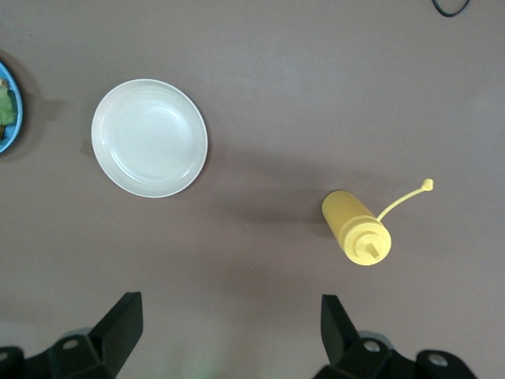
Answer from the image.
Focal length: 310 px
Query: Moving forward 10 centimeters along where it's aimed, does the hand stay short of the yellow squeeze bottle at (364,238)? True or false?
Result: true
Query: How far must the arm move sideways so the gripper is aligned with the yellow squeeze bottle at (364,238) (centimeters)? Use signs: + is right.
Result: 14.3
